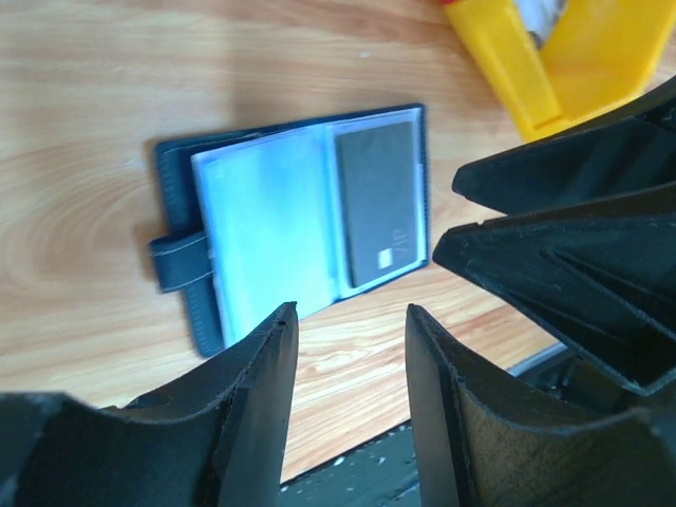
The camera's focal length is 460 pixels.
Input: When carrying the card holder seen at (317,176) past obstacles, does the arm need less clearance than with the grey credit card seen at (375,150)?
Output: no
Input: Claim one says the card holder seen at (317,176) is the smaller object; claim two says the grey credit card seen at (375,150) is the smaller object. Which is wrong, claim one or claim two?
Output: claim one
Input: Should the operator aim the camera further left or right to frame the yellow bin seen at (559,83) in the middle?
Output: right
